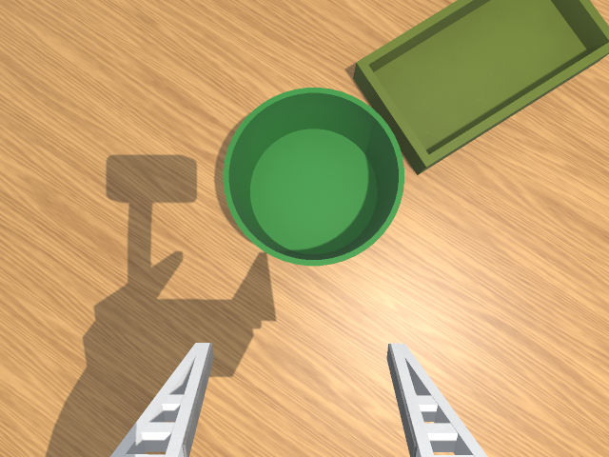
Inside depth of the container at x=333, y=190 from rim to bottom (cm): 6 cm
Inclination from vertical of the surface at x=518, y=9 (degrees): 90°
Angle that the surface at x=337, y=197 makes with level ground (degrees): 0°
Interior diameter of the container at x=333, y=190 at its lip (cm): 12 cm
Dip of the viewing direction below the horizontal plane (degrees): 84°
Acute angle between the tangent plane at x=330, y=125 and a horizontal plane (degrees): 80°
